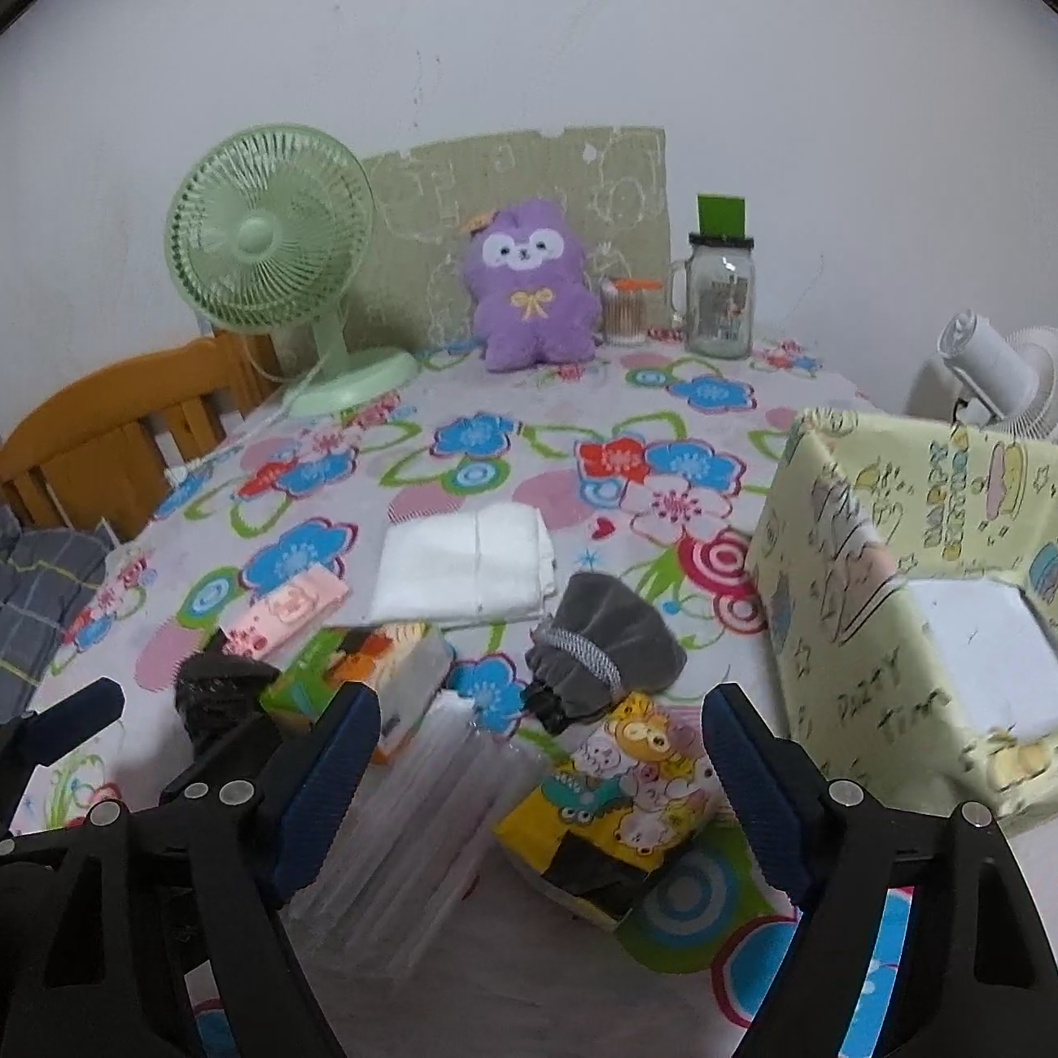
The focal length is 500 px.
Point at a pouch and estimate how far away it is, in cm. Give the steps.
Pixel: (601, 644)
Edges: (543, 725), (645, 601)
Size in pixels = √((645 − 543)² + (725 − 601)²) = 161 px
Actual size ≈ 6.1 cm
Distance = focal length × actual size ÷ size in pixels = 500 × 6.1 ÷ 161 = 18.9 cm
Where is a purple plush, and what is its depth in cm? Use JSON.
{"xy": [526, 286], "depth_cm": 46.8}
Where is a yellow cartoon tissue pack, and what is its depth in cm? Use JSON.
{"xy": [618, 798], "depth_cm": 14.5}
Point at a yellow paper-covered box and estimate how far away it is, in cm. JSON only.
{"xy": [951, 587], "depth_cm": 20.1}
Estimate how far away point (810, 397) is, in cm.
41.1
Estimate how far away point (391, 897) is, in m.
0.129
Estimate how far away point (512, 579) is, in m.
0.237
